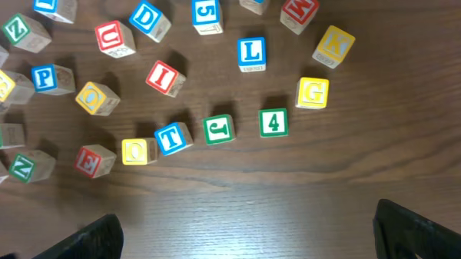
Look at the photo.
Please state whether the cube at (114, 34) is down or up from the wooden block at (98, 100) in the image frame.
up
Horizontal centring check: should the cube at (114, 34) move left or right, with the camera held still?
right
Answer left or right: which side of the wooden block at (98, 100) is the hand on in the photo?
right
